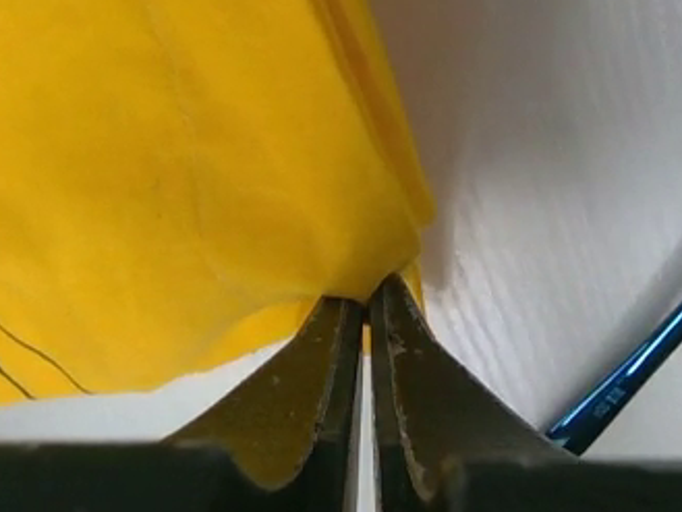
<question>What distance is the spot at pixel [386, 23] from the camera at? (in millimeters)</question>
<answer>137 millimeters, roughly.</answer>
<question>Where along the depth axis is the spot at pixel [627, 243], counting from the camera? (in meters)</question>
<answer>The spot at pixel [627, 243] sits about 0.154 meters away.</answer>
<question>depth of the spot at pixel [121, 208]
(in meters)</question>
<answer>Close to 0.163 meters.</answer>
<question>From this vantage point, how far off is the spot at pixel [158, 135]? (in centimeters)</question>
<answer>Depth: 14.9 centimeters.</answer>
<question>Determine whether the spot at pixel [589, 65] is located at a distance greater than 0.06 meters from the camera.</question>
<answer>yes</answer>
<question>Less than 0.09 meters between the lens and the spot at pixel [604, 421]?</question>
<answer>no</answer>
